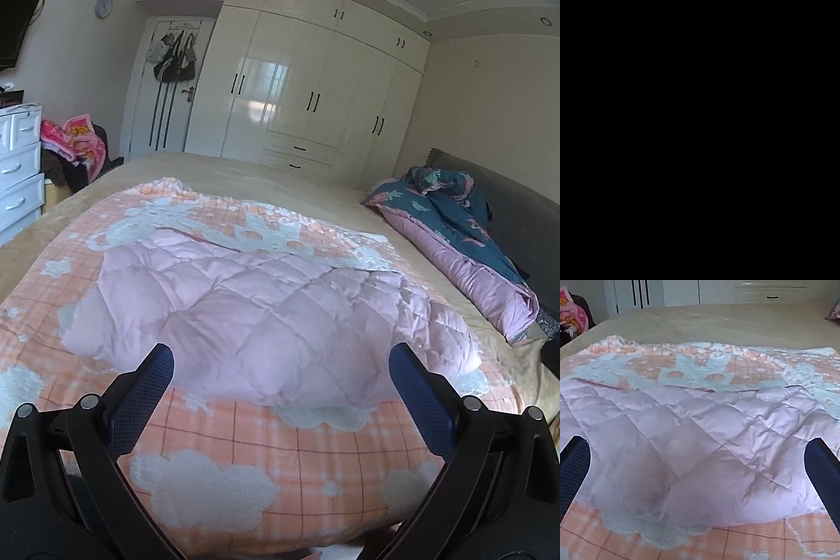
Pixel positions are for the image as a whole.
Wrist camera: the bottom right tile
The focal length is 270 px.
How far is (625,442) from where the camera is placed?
0.34 metres

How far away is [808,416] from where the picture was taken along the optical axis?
372mm

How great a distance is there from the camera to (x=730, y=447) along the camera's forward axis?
349mm

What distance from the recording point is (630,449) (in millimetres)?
335

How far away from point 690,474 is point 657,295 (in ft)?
10.89

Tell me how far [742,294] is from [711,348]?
6.559ft

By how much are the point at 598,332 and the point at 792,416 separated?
1196 millimetres

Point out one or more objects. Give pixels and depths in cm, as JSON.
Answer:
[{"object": "pink quilted padded garment", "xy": [673, 441], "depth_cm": 34.7}, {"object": "beige sheet", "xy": [742, 324], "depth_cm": 126.8}]

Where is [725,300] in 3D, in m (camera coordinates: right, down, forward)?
(0.275, -1.267, 2.643)

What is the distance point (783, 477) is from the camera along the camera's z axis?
29.0cm

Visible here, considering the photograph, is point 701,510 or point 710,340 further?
point 710,340

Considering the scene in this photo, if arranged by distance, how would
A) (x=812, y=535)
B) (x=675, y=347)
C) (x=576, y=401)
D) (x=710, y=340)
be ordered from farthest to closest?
(x=710, y=340)
(x=675, y=347)
(x=576, y=401)
(x=812, y=535)

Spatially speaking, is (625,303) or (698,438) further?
(625,303)

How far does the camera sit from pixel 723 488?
29.6 centimetres

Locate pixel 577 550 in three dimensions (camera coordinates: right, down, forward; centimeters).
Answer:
(-16.3, 18.7, 30.7)

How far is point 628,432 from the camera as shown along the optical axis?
1.189 feet

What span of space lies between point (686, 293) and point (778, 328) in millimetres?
1819

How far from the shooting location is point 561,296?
6.884 ft
